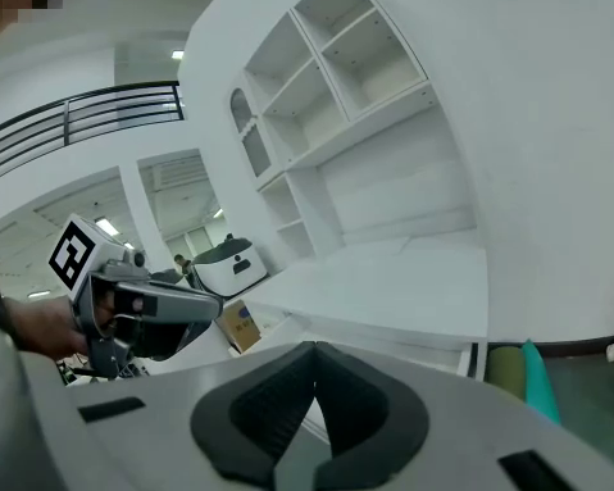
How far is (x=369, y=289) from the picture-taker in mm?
549

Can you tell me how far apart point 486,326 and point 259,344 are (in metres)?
0.604

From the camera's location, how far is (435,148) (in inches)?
24.83

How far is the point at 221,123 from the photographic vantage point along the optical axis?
5.319 feet

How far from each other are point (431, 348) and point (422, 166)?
68.1 centimetres

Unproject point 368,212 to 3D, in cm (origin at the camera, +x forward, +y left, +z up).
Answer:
(96.1, -31.7, 17.2)

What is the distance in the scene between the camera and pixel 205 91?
5.335ft

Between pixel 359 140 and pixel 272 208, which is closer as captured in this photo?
pixel 359 140

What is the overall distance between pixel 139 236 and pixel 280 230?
1730 mm

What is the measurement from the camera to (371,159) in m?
0.844

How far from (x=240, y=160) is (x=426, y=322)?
1787 mm

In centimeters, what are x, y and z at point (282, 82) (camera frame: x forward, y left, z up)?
(96.6, 15.5, 98.4)

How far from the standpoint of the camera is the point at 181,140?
2055 mm

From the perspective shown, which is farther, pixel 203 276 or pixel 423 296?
pixel 203 276

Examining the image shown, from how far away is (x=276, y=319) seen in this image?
0.769 meters

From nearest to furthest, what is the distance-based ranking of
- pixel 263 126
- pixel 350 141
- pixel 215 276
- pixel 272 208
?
pixel 350 141
pixel 263 126
pixel 272 208
pixel 215 276

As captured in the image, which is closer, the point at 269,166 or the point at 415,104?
the point at 415,104

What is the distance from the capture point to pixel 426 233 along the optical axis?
78.1 centimetres

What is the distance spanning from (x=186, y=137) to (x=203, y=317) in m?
2.821

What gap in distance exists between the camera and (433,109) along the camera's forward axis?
57.0 centimetres

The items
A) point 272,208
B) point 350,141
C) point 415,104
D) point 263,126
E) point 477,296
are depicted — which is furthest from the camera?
point 272,208

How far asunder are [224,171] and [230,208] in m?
0.420

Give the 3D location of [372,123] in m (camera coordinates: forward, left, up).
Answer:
(0.636, -0.243, 0.460)
